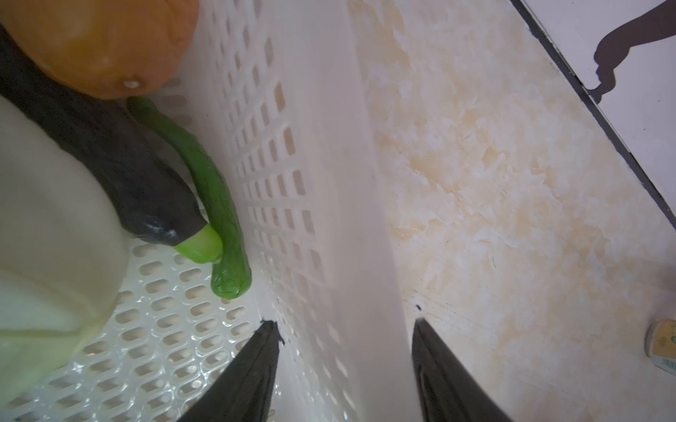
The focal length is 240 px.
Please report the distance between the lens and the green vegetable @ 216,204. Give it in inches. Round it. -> 4 in.
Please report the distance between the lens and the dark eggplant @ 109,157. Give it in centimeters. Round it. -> The depth is 9 cm.
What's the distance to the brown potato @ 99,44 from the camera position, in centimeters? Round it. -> Roughly 7 cm from the viewpoint.
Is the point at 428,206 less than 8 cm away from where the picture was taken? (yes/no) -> no
